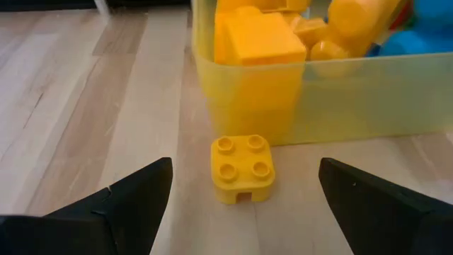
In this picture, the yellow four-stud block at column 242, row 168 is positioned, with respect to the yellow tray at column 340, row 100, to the left.
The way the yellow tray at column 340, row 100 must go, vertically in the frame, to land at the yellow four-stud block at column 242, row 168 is down.
